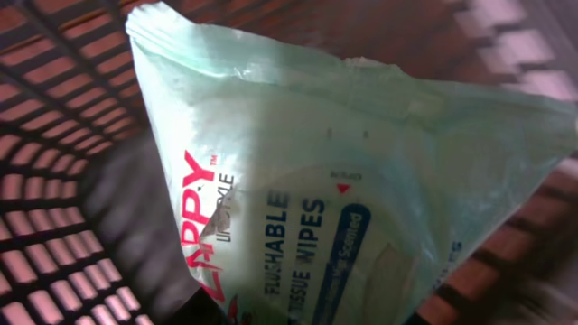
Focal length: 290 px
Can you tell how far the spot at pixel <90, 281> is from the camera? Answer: That's 265 millimetres.
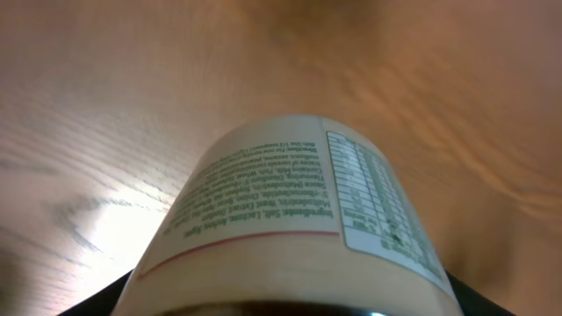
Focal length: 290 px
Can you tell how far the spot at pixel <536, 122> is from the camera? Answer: That's 374 millimetres.
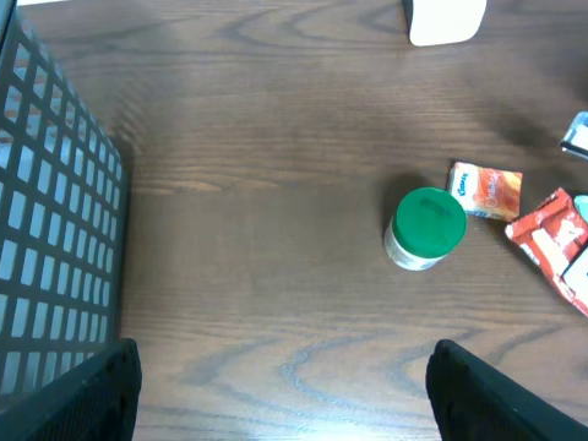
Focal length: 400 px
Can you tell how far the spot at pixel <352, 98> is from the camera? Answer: That's 523 millimetres.
